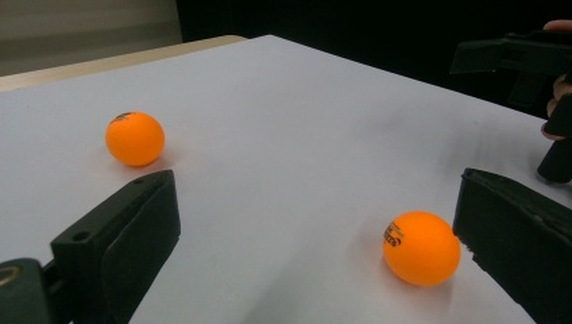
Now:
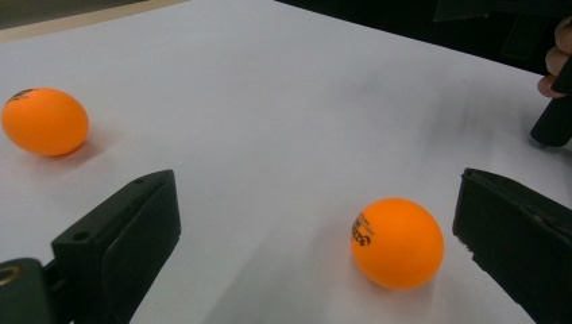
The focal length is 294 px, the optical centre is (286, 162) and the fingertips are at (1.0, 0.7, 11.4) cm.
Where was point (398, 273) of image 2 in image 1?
[423, 269]
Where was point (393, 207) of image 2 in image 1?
[419, 216]
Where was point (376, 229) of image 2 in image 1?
[406, 233]
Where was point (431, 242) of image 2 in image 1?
[449, 245]
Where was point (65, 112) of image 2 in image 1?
[150, 132]
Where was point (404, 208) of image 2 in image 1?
[428, 218]
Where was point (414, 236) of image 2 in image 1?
[437, 240]
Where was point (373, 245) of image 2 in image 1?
[402, 245]
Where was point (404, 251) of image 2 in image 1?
[428, 251]
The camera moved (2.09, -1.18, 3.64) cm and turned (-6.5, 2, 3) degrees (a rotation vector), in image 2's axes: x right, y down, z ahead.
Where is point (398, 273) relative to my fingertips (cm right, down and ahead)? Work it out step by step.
Match in image 1: (423, 269)
Lens distortion: small
With the camera's turn undone = (423, 269) rotated by (6.5, -2, -3) degrees = (411, 225)
Shift in y = 225 - 273 = -48 px
Pixels from centre = 225 - 162 = 63 px
Depth = (focal length * move down - pixels from centre * move ahead) / shift = (294 * (-1.18) - 63 * 3.64) / (-48) = (-346.92 - 229.32) / (-48) = -576.24 / (-48) = 12.0 cm
Right of the camera = (x - centre x) * depth / focal length = (398 - 286) * 12.0 / 294 = 4.6 cm
Down from the camera = (y - centre y) * depth / focal length = (273 - 162) * 12.0 / 294 = 4.5 cm
From the fingertips = (right, down, depth) - fingertips = (4.6, 4.5, 12.0) - (1.0, 0.7, 11.4) = (3.6, 3.8, 0.6) cm
Would closing now pinch that exact spot? no
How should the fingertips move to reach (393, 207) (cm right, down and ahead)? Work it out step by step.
Match in image 1: (419, 216)
Lens distortion: small
With the camera's turn undone = (419, 216) rotated by (6.5, -2, -3) degrees = (407, 175)
Shift in y = 175 - 207 = -32 px
Pixels from centre = 175 - 162 = 13 px
Depth = (focal length * move down - pixels from centre * move ahead) / shift = (294 * (-1.18) - 13 * 3.64) / (-32) = (-346.92 - 47.32) / (-32) = -394.24 / (-32) = 12.3 cm
Right of the camera = (x - centre x) * depth / focal length = (393 - 286) * 12.3 / 294 = 4.5 cm
Down from the camera = (y - centre y) * depth / focal length = (207 - 162) * 12.3 / 294 = 1.9 cm
From the fingertips = (right, down, depth) - fingertips = (4.5, 1.9, 12.3) - (1.0, 0.7, 11.4) = (3.5, 1.2, 0.9) cm
Would closing now pinch that exact spot? maybe
